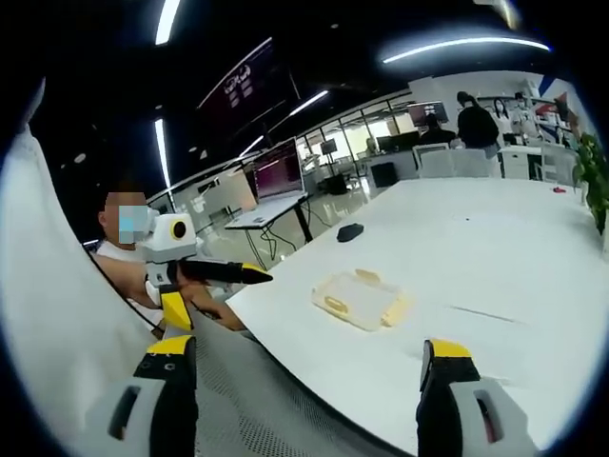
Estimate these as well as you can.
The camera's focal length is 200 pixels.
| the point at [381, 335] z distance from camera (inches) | 10.9 |
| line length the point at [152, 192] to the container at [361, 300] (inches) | 215.3 |
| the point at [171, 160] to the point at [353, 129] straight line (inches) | 176.7 |
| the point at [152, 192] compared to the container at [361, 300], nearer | container at [361, 300] |
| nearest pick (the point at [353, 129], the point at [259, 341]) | point at [259, 341] |
